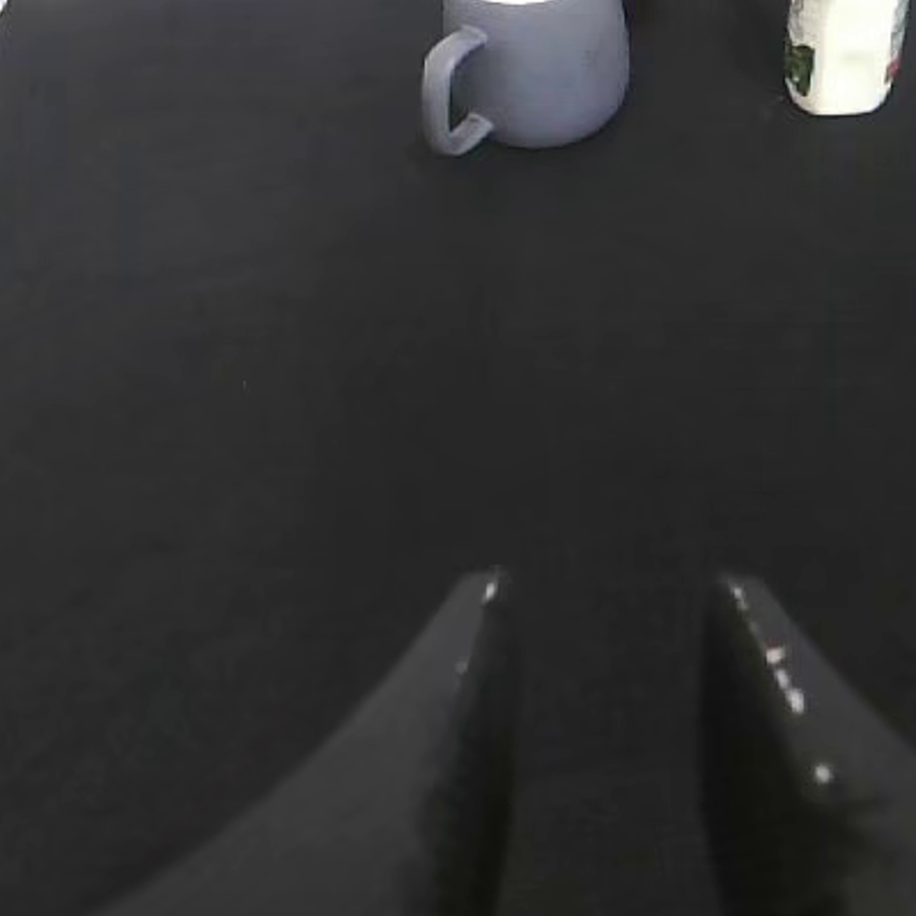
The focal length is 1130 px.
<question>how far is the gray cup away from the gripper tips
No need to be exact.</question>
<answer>415 mm.</answer>
